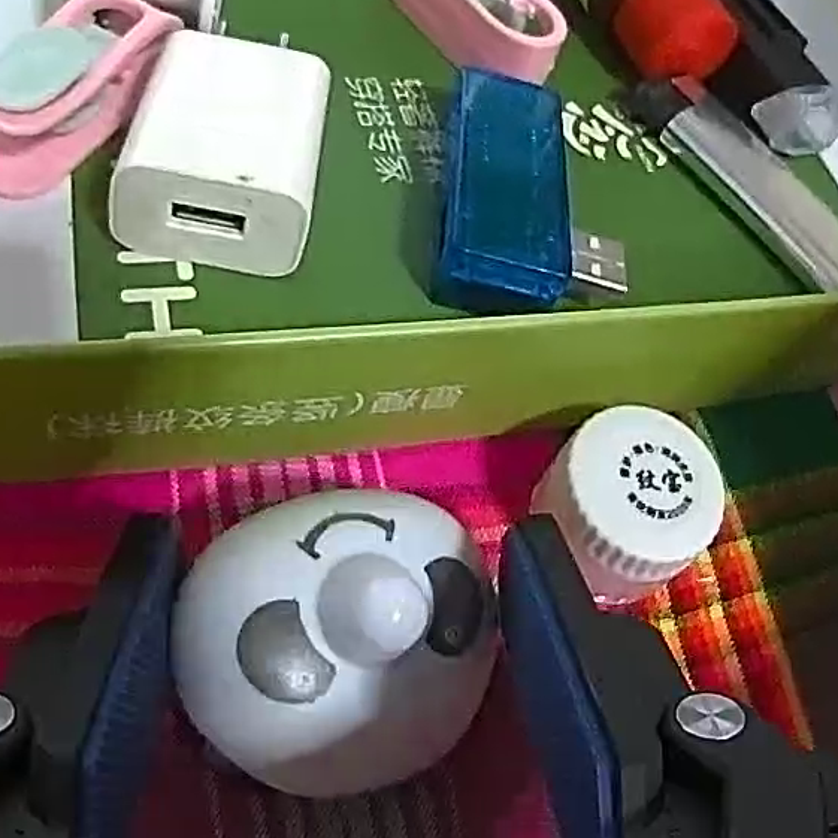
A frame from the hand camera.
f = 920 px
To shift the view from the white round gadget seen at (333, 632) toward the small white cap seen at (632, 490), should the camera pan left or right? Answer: right
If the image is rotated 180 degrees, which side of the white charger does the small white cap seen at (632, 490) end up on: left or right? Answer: left
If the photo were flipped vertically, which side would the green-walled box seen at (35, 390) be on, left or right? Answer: left
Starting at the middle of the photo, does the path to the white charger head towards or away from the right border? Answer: away from
